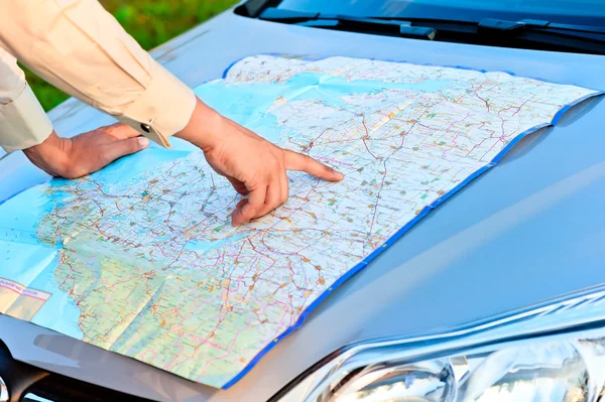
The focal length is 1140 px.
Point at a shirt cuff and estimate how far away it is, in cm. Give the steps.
Pixel: (161, 108)
Opposite edges: (141, 133), (180, 81)
Size in the image = sqrt((180 - 141)^2 + (133 - 81)^2) = 65 px
Physical size ≈ 9.4 cm
Depth = focal length * physical size / size in the image = 1140 * 9.4 / 65 = 164.9 cm
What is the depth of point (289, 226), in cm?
169.6
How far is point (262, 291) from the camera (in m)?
1.577
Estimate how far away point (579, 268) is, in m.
1.545
